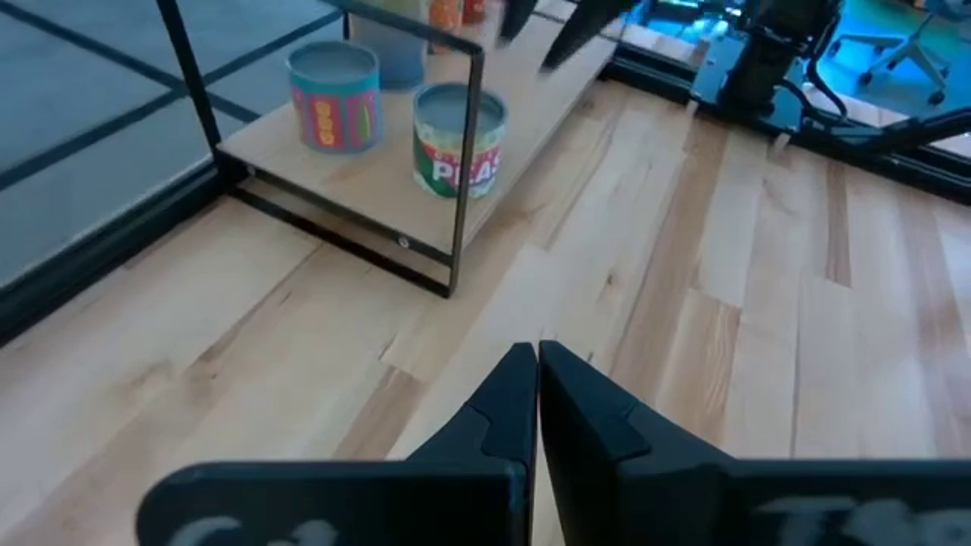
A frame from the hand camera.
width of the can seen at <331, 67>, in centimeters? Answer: Around 6.1 centimeters, I'd say.
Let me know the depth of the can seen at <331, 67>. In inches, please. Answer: Maybe 13.8 inches.
